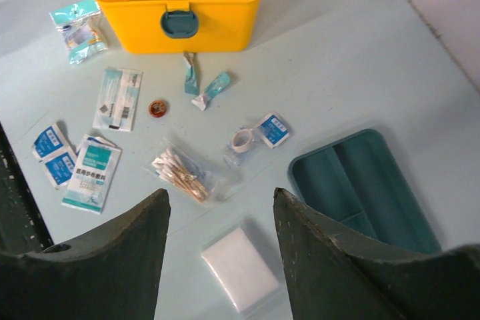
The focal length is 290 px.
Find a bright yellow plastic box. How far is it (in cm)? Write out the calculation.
Location: (142, 25)
Edges: (112, 27), (253, 27)
Size in the image = 253 - 112 = 141 px
Actual size ≈ 20.1 cm
Depth = focal length × actual size / size in the image = 290 × 20.1 / 141 = 41.3 cm
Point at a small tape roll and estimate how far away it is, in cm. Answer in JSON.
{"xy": [242, 140], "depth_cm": 44.5}
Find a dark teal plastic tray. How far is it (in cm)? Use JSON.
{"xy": [348, 181], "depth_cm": 41.5}
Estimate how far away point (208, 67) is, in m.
0.47
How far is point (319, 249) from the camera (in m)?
0.08
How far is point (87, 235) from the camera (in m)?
0.09
